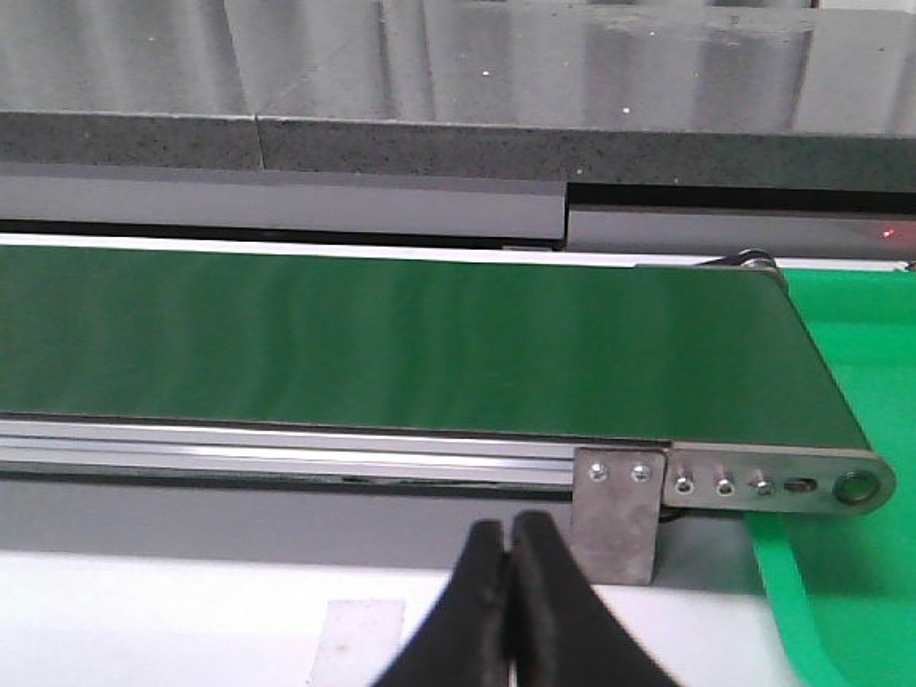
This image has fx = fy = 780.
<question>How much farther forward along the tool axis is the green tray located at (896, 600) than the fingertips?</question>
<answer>164 mm</answer>
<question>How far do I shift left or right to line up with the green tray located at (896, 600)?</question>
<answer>right: 151 mm</answer>
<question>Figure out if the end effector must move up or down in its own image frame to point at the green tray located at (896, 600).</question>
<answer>down</answer>
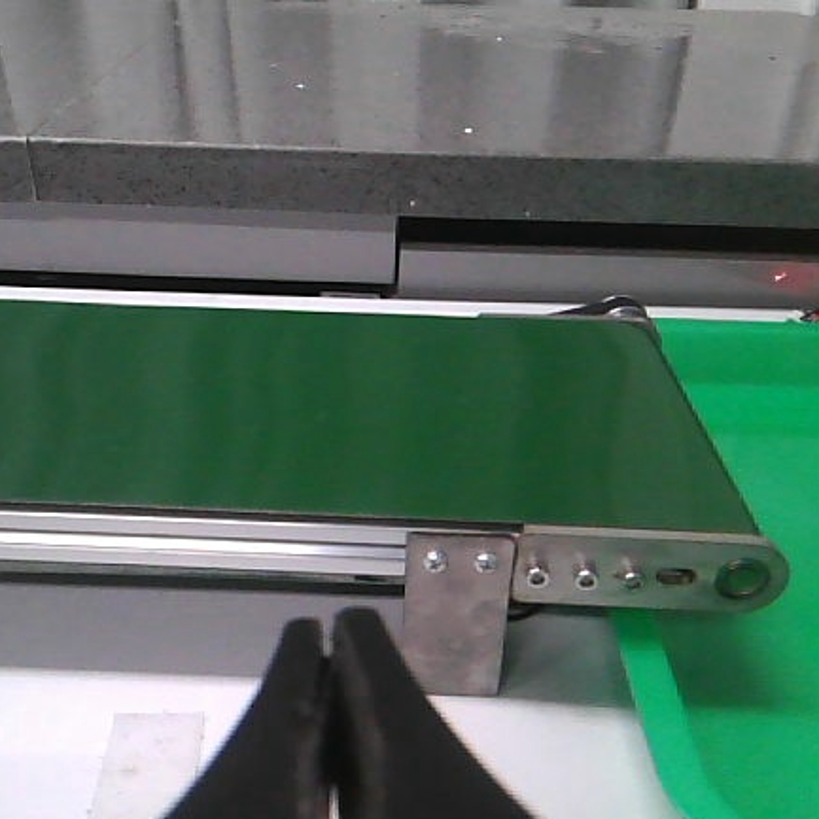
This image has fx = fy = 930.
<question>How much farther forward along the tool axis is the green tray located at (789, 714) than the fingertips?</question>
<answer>164 mm</answer>
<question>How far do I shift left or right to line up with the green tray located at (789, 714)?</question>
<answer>right: 151 mm</answer>
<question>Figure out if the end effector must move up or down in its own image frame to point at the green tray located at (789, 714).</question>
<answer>down</answer>
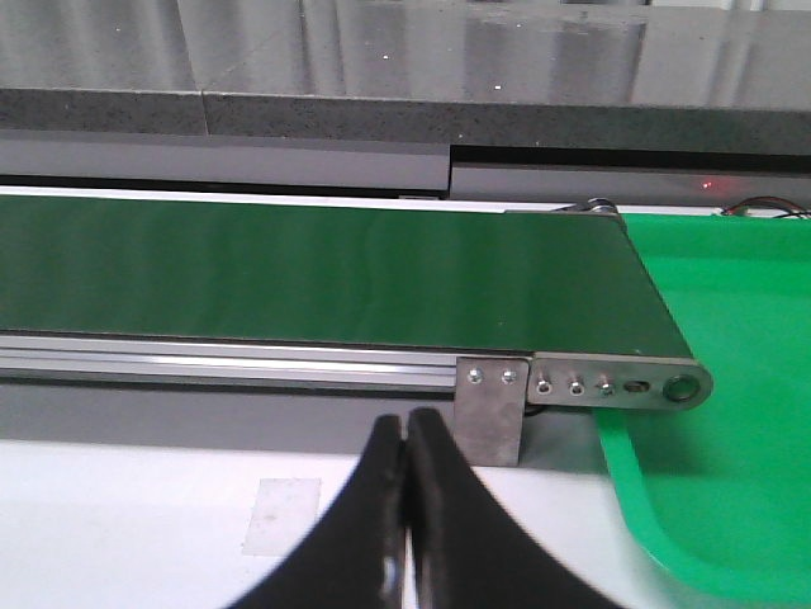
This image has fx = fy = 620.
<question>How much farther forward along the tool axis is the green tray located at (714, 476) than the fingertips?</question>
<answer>165 mm</answer>
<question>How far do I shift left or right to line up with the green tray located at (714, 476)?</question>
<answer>right: 152 mm</answer>
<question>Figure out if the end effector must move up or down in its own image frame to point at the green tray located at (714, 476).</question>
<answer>down</answer>
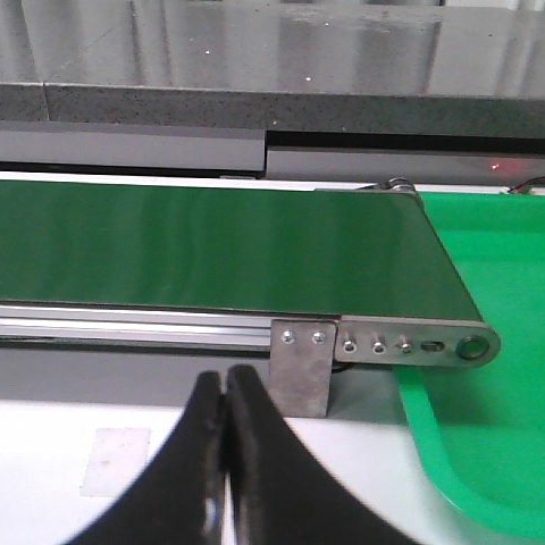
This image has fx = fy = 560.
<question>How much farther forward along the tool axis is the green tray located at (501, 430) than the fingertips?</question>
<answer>162 mm</answer>
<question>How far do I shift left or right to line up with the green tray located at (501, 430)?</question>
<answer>right: 151 mm</answer>
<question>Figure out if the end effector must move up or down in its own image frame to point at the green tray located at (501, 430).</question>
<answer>down</answer>
